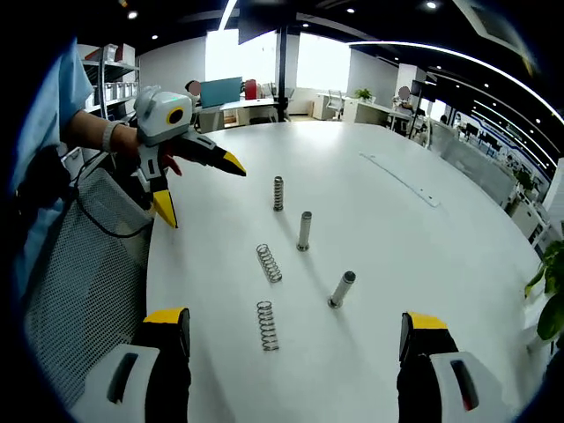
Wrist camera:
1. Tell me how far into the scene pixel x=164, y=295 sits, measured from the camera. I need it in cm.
approximately 18.2 cm
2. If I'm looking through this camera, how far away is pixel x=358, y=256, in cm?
approximately 24.5 cm
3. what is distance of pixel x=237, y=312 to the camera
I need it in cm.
approximately 18.1 cm
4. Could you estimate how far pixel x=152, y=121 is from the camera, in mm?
approximately 156 mm
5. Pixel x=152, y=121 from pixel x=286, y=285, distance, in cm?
approximately 26.2 cm
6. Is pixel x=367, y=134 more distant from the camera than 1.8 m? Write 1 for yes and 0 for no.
0
